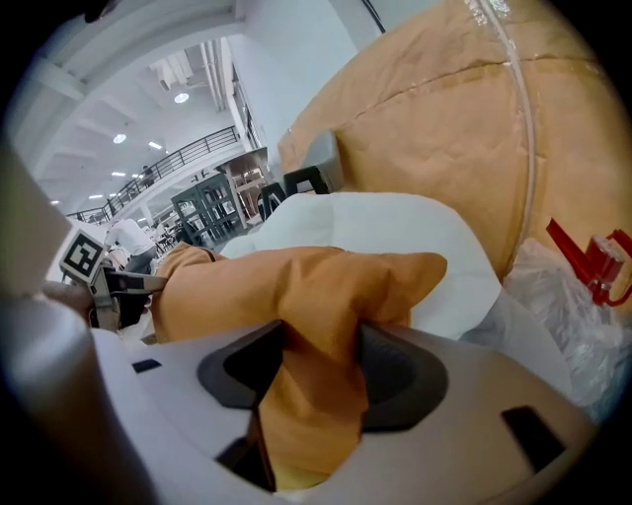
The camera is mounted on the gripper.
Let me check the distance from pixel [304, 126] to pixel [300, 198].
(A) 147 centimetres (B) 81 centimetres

B

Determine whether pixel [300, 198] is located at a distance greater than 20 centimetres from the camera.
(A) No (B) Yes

B

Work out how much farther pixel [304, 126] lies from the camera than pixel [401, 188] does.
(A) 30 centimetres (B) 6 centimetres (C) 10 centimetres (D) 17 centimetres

A

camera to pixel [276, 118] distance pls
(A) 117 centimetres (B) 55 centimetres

A

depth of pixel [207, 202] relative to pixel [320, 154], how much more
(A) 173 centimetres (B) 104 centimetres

B

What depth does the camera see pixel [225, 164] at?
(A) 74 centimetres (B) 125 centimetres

B

